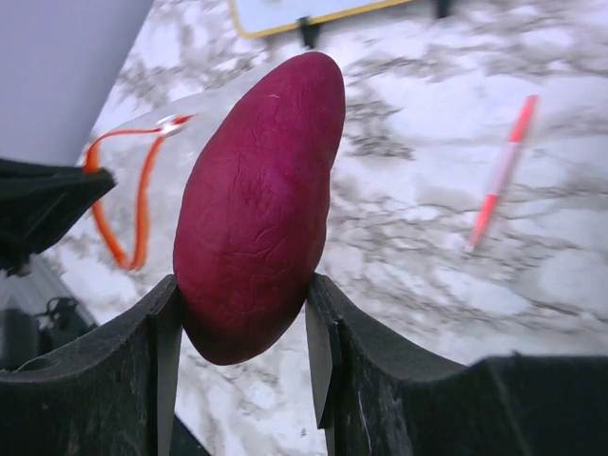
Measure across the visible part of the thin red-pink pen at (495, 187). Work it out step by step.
Actual span ≈ 14.5 cm
Opposite edges: (468, 252), (534, 95)
Span in the image = √((534 − 468)² + (252 − 95)²) = 170 px
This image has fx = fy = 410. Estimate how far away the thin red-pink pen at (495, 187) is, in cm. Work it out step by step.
Depth = focal length × actual span / span in the image = 410 × 14.5 / 170 = 35.0 cm
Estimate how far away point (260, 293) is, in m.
0.121
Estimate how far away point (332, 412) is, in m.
0.090
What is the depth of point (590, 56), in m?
0.334
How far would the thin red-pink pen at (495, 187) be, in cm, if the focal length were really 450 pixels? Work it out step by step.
Depth = focal length × actual span / span in the image = 450 × 14.5 / 170 = 38.4 cm
